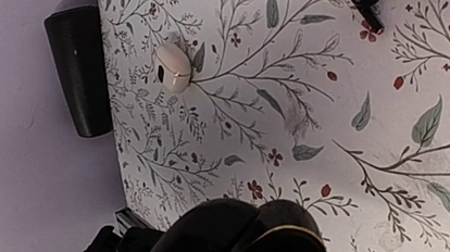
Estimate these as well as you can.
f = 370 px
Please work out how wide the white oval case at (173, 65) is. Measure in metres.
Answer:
Roughly 0.050 m.
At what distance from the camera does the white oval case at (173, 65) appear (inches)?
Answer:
14.2 in from the camera.
